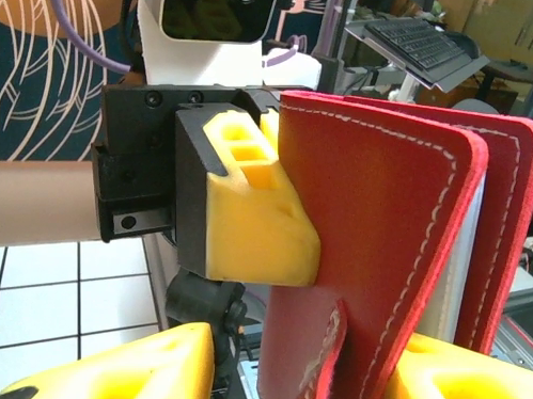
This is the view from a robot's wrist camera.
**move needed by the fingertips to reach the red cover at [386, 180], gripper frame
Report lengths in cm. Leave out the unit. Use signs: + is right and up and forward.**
[1.8, 3.7, 0.6]

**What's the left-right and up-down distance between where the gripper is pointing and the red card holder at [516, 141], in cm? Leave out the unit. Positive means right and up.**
[4.2, 4.6]

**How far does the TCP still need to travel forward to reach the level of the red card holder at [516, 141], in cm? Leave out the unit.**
0.6

